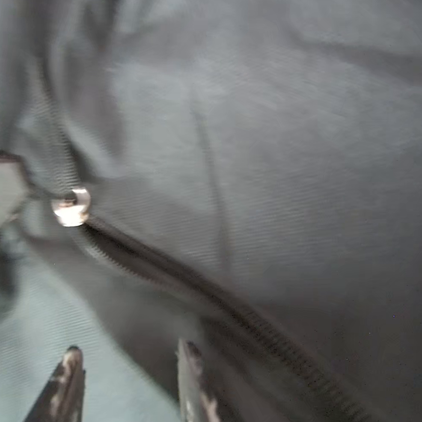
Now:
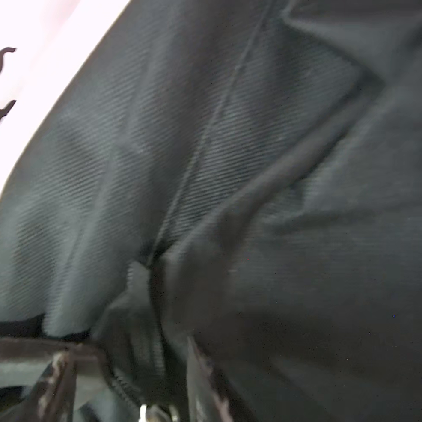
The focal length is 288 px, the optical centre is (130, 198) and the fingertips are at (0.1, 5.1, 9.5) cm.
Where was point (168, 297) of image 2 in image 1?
[60, 97]
